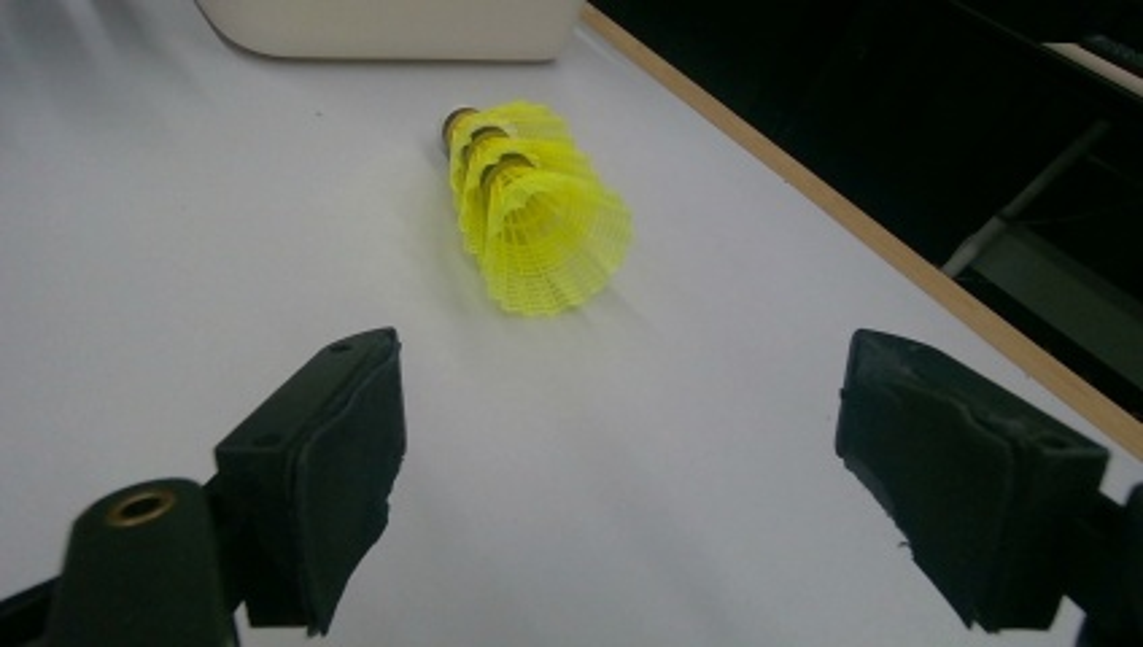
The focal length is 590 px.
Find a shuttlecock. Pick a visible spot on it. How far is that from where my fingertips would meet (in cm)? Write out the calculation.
Where the fingertips would meet: pixel (616, 357), depth ≈ 11.2 cm
Shuttlecock: pixel (540, 214), depth ≈ 27.1 cm
Forward = object depth − fingertip depth = 27.1 − 11.2 = 15.9 cm
Right of the fingertips ≈ -2.3 cm
Down from the fingertips ≈ -5.7 cm
Straight-line distance = √(forward² + right² + down²) = √(15.9² + (-2.3)² + (-5.7)²) = 17.0 cm
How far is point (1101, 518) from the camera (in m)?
0.064
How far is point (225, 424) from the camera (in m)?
0.179
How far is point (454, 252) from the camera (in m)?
0.267
